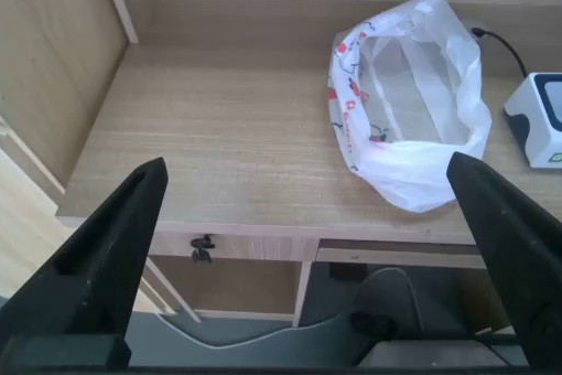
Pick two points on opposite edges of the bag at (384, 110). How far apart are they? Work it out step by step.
Real span ≈ 20.8 cm
Edge pixels: (332, 120), (480, 94)
Span in pixels = √((480 - 332)² + (120 - 94)²) = 150 px
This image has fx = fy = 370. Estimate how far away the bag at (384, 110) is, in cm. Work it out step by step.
Distance from the camera = focal length × real span / span in pixels = 370 × 20.8 / 150 = 51.3 cm
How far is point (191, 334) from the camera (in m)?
1.035
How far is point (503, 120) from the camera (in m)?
0.522
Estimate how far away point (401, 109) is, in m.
0.528
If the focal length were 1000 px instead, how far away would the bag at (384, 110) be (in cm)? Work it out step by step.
Distance from the camera = focal length × real span / span in pixels = 1000 × 20.8 / 150 = 138.7 cm
